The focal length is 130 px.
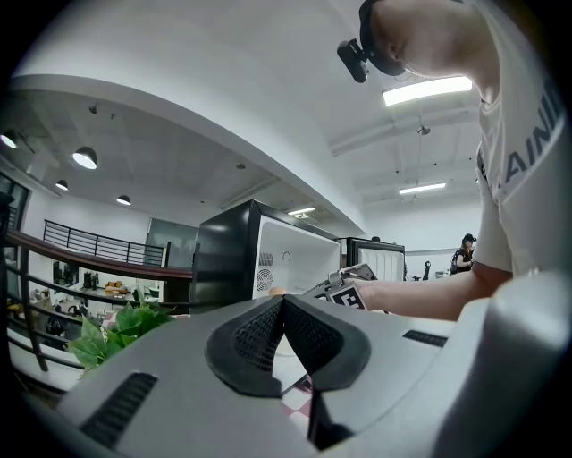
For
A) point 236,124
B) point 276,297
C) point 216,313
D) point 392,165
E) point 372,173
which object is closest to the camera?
point 216,313

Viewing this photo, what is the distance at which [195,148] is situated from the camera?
2158 millimetres

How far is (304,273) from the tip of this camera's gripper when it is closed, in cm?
47.1

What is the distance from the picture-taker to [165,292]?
8.800 ft

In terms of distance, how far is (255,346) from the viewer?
68 mm

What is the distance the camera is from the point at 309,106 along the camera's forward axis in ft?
6.022

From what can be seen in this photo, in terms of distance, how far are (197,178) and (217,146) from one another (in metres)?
1.432

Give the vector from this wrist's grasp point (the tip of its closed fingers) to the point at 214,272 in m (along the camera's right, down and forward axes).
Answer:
(-0.153, 0.039, 0.154)

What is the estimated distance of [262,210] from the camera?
226 mm

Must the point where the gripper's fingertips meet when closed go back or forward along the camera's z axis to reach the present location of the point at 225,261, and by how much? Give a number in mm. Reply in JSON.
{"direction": "forward", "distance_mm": 126}

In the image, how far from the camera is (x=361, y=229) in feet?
12.756

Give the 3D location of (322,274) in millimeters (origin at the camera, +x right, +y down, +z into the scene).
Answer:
(154, 175, 501)

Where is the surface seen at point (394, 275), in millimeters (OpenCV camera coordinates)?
(537, 225, 522)

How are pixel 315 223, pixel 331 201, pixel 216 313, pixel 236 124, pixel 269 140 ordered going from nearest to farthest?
1. pixel 216 313
2. pixel 236 124
3. pixel 269 140
4. pixel 331 201
5. pixel 315 223

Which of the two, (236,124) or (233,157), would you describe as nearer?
(236,124)

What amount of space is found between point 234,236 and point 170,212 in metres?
5.237

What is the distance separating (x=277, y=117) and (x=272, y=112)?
0.103 meters

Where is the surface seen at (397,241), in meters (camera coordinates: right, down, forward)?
(3.579, 0.371, 3.478)

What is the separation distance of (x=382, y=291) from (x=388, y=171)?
4034 mm

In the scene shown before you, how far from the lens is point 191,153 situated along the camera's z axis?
2260 mm

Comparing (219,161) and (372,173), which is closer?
(219,161)

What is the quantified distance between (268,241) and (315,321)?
1.352 feet

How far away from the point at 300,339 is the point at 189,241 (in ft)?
19.423

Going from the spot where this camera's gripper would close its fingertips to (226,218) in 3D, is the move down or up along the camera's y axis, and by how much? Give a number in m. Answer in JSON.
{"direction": "up", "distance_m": 0.075}

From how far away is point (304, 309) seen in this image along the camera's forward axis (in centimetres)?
8.1

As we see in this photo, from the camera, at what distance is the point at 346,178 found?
317.2 centimetres
